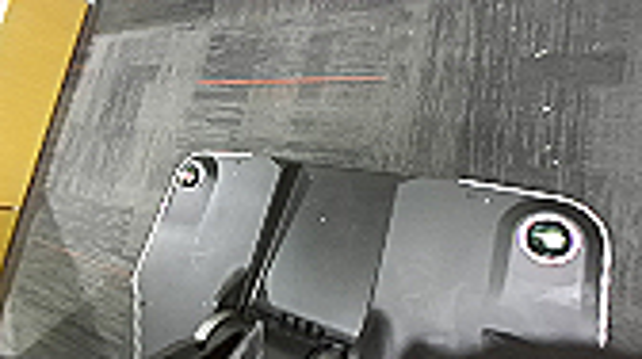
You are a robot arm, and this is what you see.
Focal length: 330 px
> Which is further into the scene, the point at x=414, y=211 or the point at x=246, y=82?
the point at x=246, y=82
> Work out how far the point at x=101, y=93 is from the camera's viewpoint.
49.9 inches
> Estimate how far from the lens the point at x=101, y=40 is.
53.4 inches
